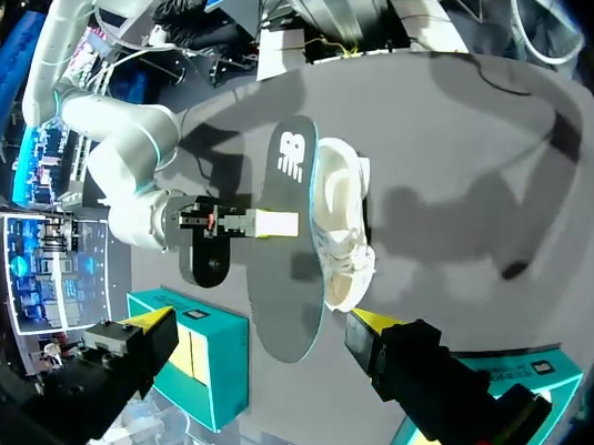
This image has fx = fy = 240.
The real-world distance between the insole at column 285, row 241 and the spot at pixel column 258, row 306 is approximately 78 mm.
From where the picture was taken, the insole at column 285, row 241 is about 229 mm away.
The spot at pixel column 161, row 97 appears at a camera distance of 2083 mm.
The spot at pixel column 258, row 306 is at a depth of 238 mm.
